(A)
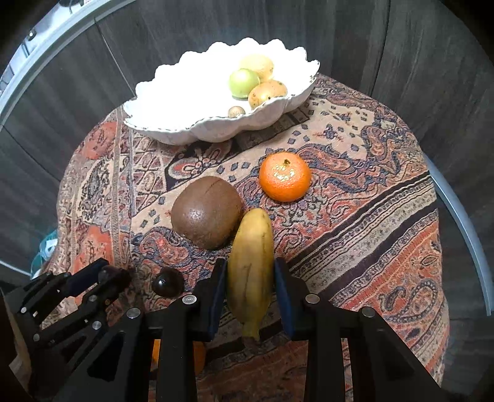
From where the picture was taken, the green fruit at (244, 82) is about 222 millimetres away.
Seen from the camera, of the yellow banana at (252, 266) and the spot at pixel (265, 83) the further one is the spot at pixel (265, 83).
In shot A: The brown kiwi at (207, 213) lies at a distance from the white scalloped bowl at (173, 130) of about 97 millimetres.
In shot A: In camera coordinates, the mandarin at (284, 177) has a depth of 155 millimetres.
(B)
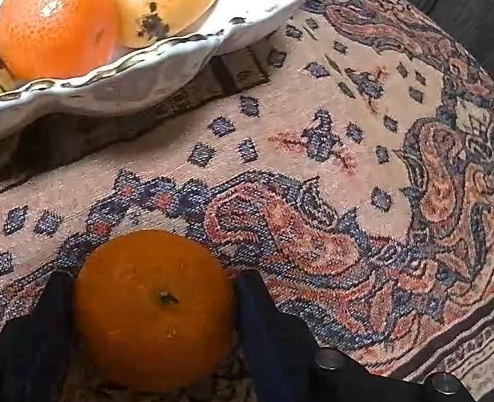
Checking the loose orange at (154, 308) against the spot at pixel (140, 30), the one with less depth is the loose orange at (154, 308).
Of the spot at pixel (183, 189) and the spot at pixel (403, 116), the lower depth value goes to the spot at pixel (183, 189).
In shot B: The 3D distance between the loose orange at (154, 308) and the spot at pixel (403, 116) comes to 158 millimetres.
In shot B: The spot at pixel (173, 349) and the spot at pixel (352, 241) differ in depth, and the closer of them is the spot at pixel (173, 349).
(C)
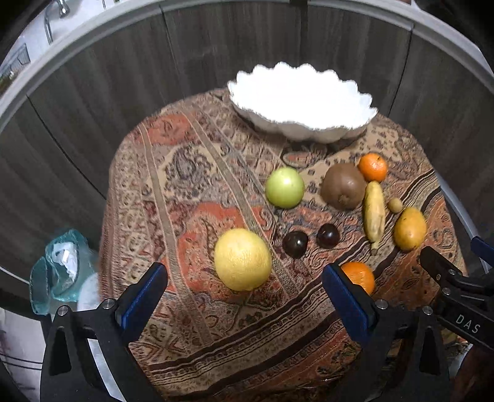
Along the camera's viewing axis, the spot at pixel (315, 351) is 143 millimetres out.
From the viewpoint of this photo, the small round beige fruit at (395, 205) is 206 millimetres away.
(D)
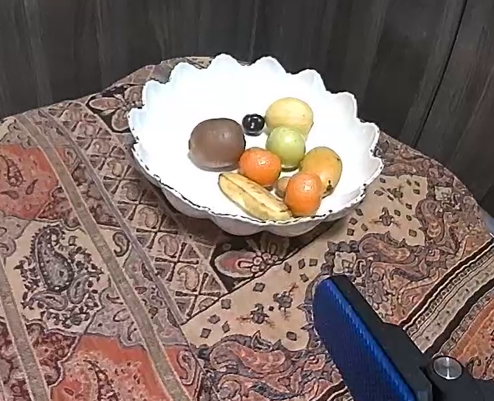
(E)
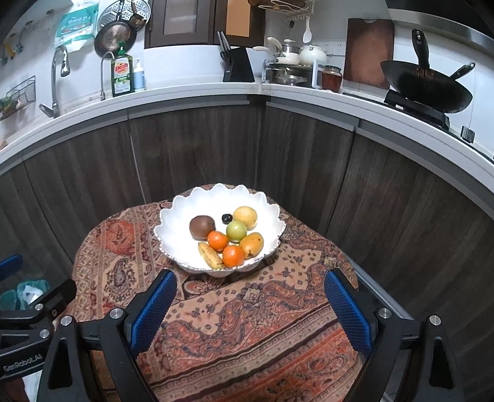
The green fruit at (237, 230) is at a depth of 439 millimetres.
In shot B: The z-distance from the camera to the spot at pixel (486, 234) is 183 millimetres.
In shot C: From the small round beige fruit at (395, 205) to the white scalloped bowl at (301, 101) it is 296 millimetres.
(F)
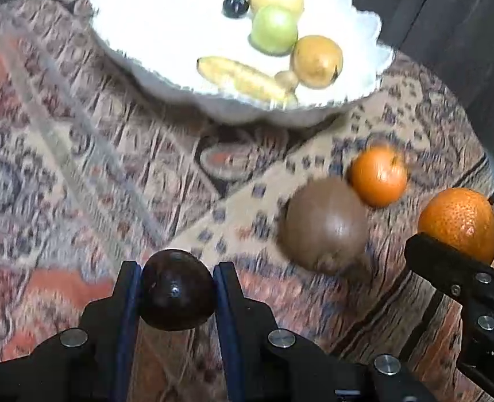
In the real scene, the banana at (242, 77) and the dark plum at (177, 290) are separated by 212 millimetres, point to point.
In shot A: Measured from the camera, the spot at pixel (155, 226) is 188 millimetres away.
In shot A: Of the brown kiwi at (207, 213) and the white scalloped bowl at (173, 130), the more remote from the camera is the white scalloped bowl.
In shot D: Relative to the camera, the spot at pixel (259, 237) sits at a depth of 441 millimetres.
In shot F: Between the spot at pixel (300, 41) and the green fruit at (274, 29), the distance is 28 millimetres.
